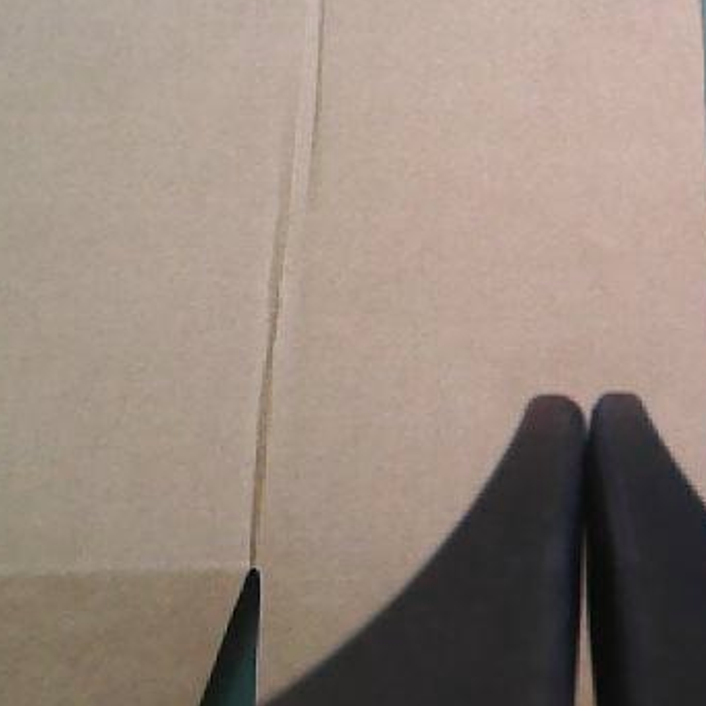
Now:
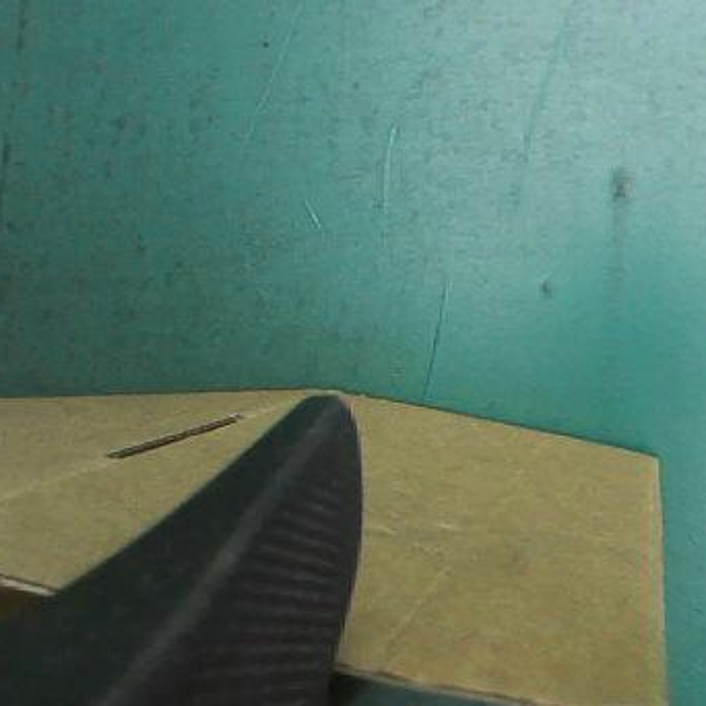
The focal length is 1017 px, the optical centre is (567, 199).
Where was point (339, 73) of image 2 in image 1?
out of view
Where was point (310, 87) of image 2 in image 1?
out of view
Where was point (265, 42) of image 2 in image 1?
out of view
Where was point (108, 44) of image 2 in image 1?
out of view
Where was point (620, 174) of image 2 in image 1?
out of view
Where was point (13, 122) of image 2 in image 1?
out of view
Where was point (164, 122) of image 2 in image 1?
out of view
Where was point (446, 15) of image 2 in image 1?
out of view
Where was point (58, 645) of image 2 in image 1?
on the gripper
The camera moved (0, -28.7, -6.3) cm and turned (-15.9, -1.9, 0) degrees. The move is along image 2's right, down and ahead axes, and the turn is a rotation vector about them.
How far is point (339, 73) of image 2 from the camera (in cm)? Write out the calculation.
Same point in image 1: out of view, so can't triangulate
Estimated depth ≈ 31.9 cm
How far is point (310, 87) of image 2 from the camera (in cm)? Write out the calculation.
Same point in image 1: out of view, so can't triangulate
Estimated depth ≈ 31.9 cm
